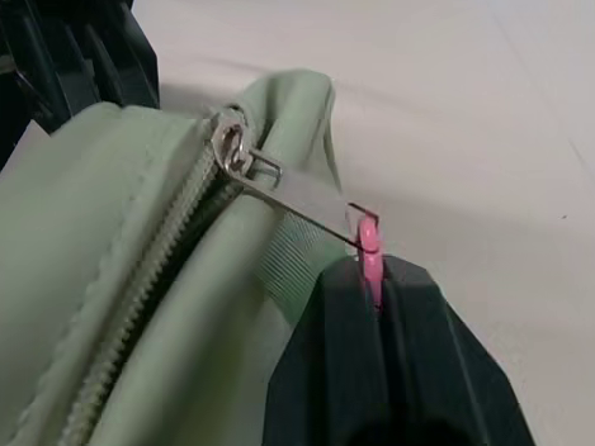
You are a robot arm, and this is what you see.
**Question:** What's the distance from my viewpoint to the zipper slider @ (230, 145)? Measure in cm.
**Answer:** 9.5cm.

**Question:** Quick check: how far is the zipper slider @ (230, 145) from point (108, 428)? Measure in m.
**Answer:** 0.052m.

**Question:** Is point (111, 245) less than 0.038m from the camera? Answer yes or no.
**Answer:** No.

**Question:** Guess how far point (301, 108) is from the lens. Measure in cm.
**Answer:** 12.8cm.

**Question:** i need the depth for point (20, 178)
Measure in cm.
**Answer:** 8.5cm.

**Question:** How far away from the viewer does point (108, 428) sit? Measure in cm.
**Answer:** 6.8cm.

